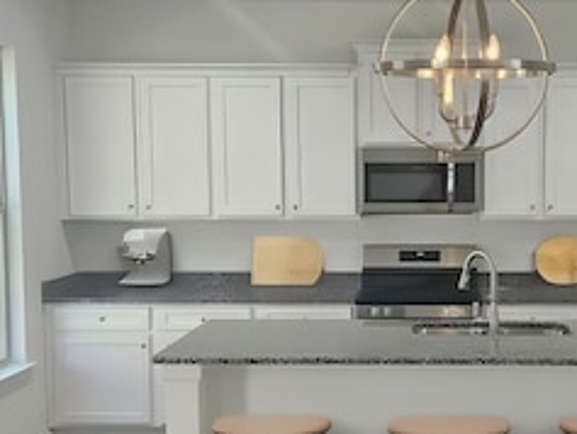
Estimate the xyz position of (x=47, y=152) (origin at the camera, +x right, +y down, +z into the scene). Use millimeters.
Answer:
(-1319, -369, 4637)

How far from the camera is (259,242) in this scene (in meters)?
4.85

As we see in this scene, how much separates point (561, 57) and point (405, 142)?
1144mm

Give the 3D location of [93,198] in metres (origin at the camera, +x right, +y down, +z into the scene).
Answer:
(-1.10, -0.11, 4.76)

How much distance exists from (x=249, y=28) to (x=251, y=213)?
3.81ft

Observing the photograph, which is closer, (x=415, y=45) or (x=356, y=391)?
(x=356, y=391)

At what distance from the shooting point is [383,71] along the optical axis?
72.2 inches

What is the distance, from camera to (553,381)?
272 cm

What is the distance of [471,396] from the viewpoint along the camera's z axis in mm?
2767

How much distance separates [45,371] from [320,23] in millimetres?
2569

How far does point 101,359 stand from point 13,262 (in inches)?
27.9

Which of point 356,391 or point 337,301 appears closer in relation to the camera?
point 356,391

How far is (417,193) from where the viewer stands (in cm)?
441

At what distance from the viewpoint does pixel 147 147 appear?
4.71 metres

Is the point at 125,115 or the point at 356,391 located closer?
the point at 356,391

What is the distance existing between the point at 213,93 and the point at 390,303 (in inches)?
63.3

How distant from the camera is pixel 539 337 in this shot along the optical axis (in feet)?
9.05

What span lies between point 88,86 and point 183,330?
59.9 inches

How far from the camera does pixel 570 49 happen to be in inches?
177

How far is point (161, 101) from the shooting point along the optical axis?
15.3ft

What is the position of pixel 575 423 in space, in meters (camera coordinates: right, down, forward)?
(1.03, 0.74, 2.61)
